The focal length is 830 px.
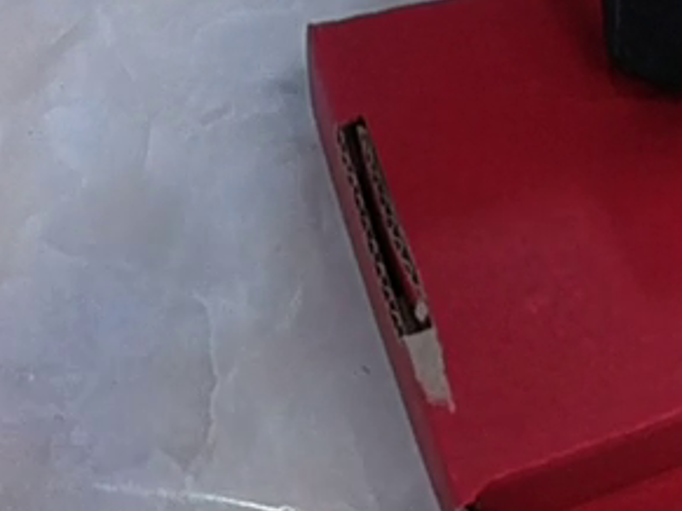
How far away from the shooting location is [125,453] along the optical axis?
0.406ft

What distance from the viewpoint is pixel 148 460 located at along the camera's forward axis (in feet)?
0.402

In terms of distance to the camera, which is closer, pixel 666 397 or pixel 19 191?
pixel 666 397

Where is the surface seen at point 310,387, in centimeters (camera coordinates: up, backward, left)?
(-2.0, -12.6, 0.5)

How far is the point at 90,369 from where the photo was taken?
0.131 m

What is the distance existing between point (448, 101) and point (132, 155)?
6.4cm

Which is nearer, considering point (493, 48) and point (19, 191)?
point (493, 48)

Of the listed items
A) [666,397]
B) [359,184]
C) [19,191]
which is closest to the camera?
[666,397]

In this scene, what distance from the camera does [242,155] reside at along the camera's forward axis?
15.0 cm

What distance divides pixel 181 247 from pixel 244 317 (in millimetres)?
18

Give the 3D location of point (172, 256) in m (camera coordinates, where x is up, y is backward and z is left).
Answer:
(0.000, -0.141, 0.029)

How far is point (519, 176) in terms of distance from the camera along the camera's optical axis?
11.2cm

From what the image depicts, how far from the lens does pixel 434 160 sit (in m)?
0.115

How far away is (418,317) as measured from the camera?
10.4 cm

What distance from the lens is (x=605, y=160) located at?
0.112m

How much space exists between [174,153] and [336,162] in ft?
0.122

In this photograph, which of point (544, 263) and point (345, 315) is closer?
point (544, 263)

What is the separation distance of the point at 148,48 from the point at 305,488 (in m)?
0.097

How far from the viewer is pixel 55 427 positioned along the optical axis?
0.127 m

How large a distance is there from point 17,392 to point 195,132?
5.8 centimetres

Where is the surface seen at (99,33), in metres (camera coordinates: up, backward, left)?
(0.046, -0.171, 0.053)

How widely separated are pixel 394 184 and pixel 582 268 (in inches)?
1.12

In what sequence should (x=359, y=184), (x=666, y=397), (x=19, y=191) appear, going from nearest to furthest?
(x=666, y=397) → (x=359, y=184) → (x=19, y=191)
